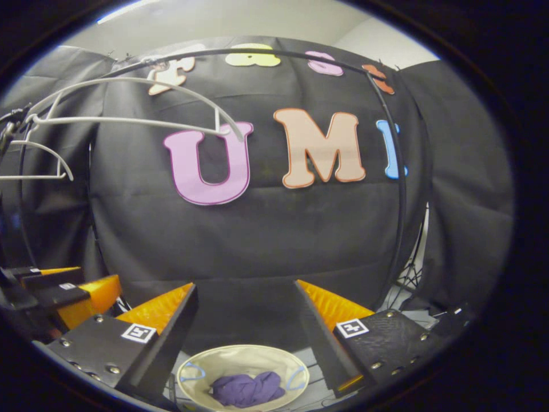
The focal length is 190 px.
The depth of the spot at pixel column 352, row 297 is 69cm.
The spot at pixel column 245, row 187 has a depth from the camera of 55cm.
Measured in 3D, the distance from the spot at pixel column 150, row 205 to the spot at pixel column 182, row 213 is 12cm.
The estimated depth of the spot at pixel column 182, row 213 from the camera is 52cm.
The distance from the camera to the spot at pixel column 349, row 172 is 61cm.
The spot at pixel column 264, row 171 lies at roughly 56cm from the camera.
